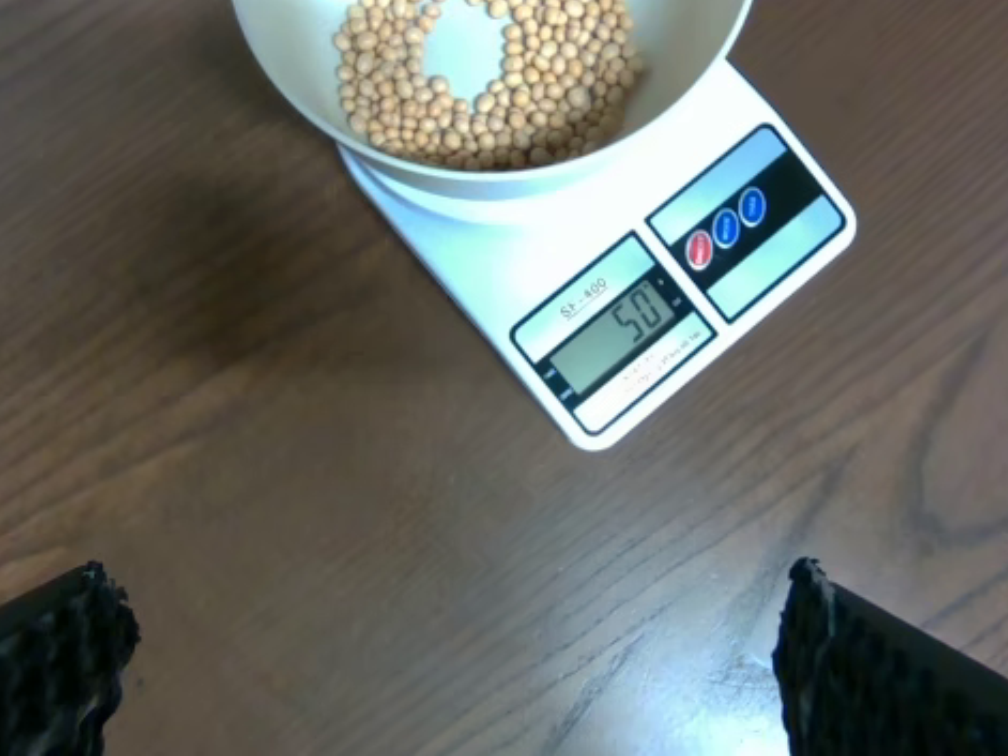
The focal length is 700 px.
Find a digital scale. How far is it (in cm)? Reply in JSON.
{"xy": [613, 275], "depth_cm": 28.6}
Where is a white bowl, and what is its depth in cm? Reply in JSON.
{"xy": [683, 18], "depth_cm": 24.6}
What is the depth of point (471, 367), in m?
0.304
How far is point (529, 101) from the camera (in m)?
0.271
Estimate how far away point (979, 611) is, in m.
0.286
